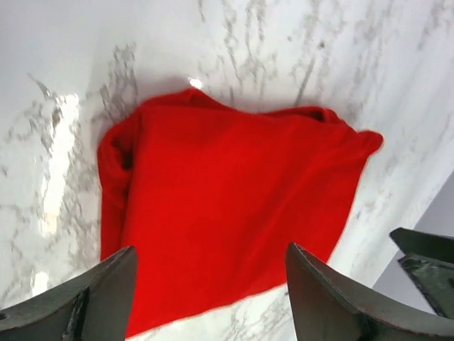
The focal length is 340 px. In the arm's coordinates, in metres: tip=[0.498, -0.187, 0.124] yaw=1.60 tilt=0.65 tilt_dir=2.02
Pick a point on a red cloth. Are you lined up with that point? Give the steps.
Red cloth: pixel (211, 185)
Spot straight below the gripper: (141, 181)
Error right in the picture ≈ 0.052 m
Error up in the picture ≈ -0.025 m
Picture right, in the arm's axes = (cos(yaw), sin(yaw)) = (cos(1.60), sin(1.60)) = (-0.029, 1.000)
Picture up, in the arm's axes = (-sin(yaw), cos(yaw)) = (-1.000, -0.029)
Move = error right * picture right + error up * picture up = 0.052 * (-0.029, 1.000) + (-0.025) * (-1.000, -0.029) = (0.023, 0.053) m
New position = tip + move = (0.498, -0.187) + (0.023, 0.053) = (0.521, -0.134) m
Distance to move = sqrt(0.023^2 + 0.053^2) = 0.058 m
Lined up (within 0.02 m)? 0.058 >= 0.02, so no
